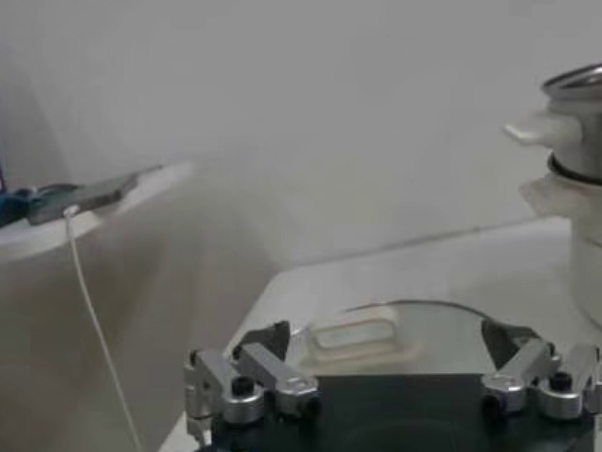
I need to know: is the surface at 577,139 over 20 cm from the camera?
Yes
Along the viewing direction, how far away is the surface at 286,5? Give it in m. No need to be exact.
I'd say 0.68 m.
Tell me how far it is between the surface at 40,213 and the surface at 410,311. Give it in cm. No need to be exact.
Around 39 cm, point to point.
